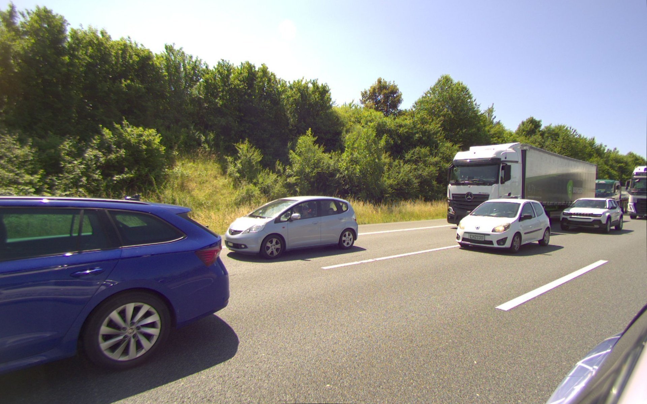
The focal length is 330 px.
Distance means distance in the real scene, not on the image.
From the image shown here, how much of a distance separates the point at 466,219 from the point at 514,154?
23.5 feet

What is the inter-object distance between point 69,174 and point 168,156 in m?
6.32

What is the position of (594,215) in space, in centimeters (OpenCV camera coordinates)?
(1213, 73, 1474)

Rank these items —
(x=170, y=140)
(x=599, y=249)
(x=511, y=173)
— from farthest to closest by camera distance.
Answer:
(x=170, y=140) > (x=511, y=173) > (x=599, y=249)

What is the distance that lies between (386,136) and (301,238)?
908 inches

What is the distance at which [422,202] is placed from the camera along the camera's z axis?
27.6 meters

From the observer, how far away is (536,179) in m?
16.9

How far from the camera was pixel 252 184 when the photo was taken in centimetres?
1867

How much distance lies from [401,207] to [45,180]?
1863 centimetres

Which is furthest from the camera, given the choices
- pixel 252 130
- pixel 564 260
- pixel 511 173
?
pixel 252 130

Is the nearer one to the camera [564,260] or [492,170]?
[564,260]

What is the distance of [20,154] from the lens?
1387 cm

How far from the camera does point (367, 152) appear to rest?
77.5 feet

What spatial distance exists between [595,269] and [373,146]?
23.4 meters

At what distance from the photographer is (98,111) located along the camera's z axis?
19.0 metres

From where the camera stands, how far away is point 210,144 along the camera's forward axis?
23062 millimetres

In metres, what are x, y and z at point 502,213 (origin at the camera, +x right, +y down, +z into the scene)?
(6.09, 0.49, 11.11)

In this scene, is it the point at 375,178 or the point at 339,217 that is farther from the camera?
the point at 375,178

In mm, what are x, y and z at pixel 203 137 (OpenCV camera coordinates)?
(-7681, -3881, 22247)

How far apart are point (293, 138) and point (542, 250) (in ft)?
71.9

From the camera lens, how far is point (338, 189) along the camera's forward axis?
969 inches

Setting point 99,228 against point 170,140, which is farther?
point 170,140

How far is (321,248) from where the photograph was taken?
9.45m
